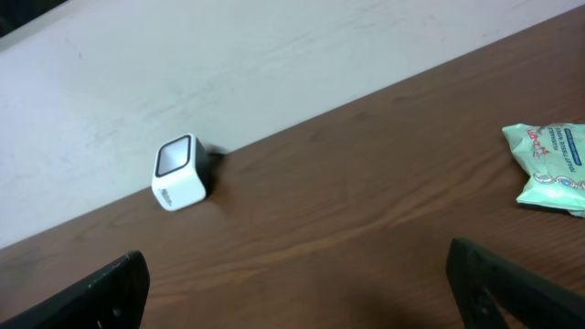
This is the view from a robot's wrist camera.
Question: What's the distance from the claw tips to the green packet at column 547, row 146? Answer in a sentence.
Answer: That's about 30.5 centimeters.

